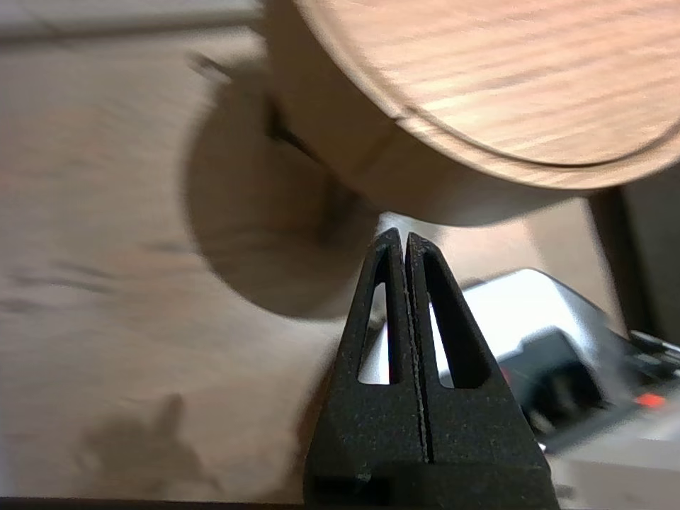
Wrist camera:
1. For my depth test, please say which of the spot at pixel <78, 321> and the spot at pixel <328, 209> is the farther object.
The spot at pixel <328, 209> sits farther back.
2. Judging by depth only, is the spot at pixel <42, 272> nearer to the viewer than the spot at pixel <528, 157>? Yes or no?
no
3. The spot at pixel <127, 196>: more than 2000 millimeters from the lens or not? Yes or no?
no
